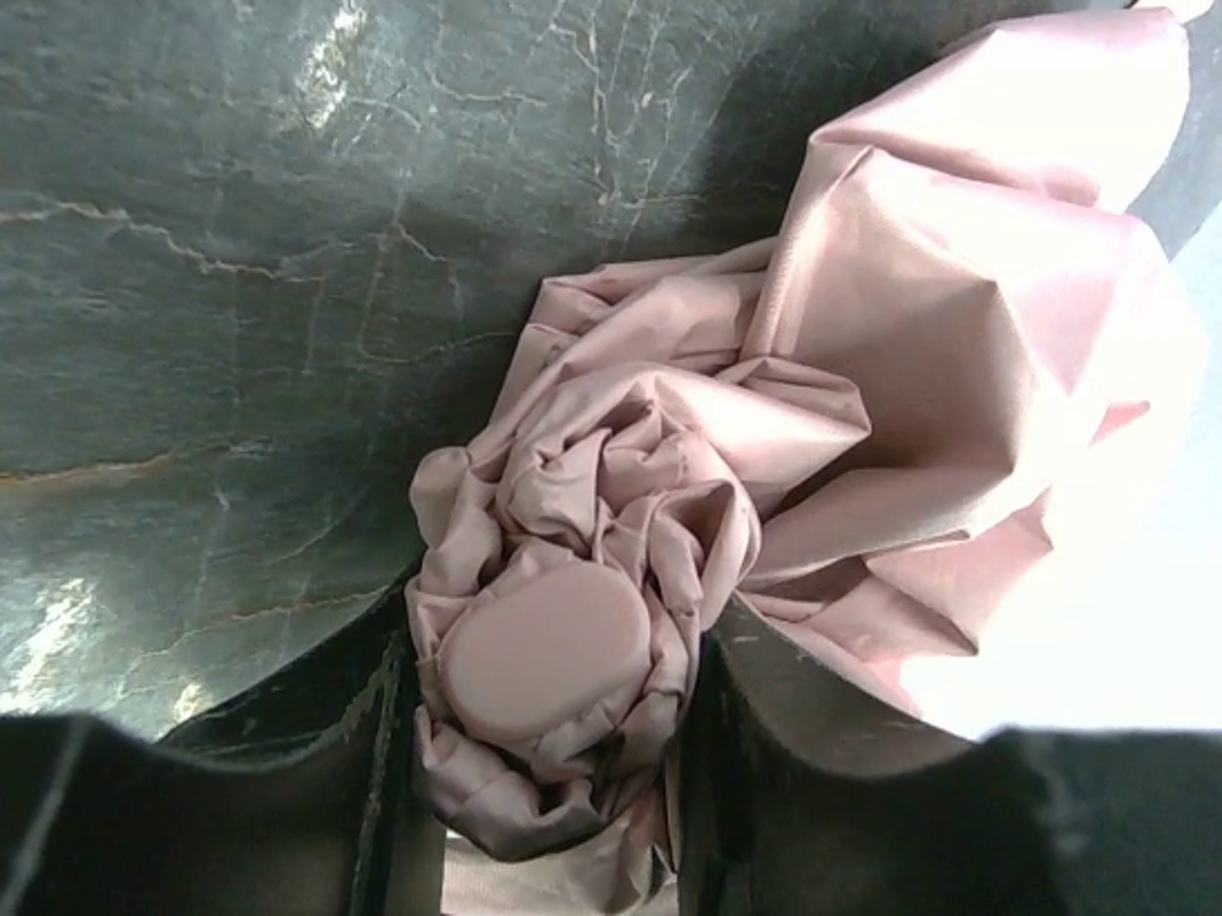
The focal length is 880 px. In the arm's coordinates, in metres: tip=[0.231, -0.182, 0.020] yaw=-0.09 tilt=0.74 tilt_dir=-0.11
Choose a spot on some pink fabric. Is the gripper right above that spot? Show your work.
Pink fabric: pixel (861, 418)
Going straight down, the gripper lands at: (495, 498)
Gap right in the image ≈ 0.043 m
Gap up in the image ≈ 0.023 m
Image right, in the arm's axes = (cos(yaw), sin(yaw)) = (cos(-0.09), sin(-0.09)) = (0.996, -0.090)
Image up, in the arm's axes = (-sin(yaw), cos(yaw)) = (0.090, 0.996)
Move = gap right × image right + gap up × image up = 0.043 × (0.996, -0.090) + 0.023 × (0.090, 0.996) = (0.045, 0.019) m
Goal = tip + move = (0.231, -0.182) + (0.045, 0.019) = (0.276, -0.163) m
Length of the move = √(0.045² + 0.019²) = 0.049 m
Lined up (within 0.02 m)? 0.049 ≥ 0.02, so no
